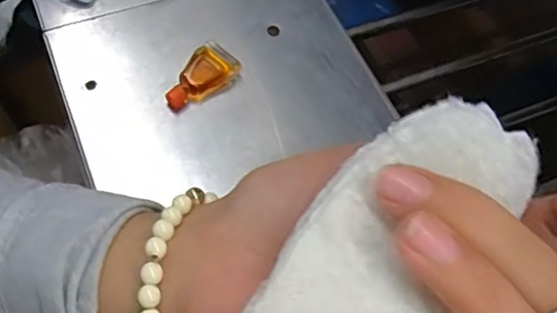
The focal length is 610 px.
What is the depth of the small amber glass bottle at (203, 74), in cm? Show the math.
Endpoints: (222, 47), (172, 112)
True size ≈ 6.3 cm
Size in the image = sqrt((222 - 172)^2 + (112 - 47)^2) = 82 px
Depth = focal length * true size / size in the image = 610 * 6.3 / 82 = 46.9 cm
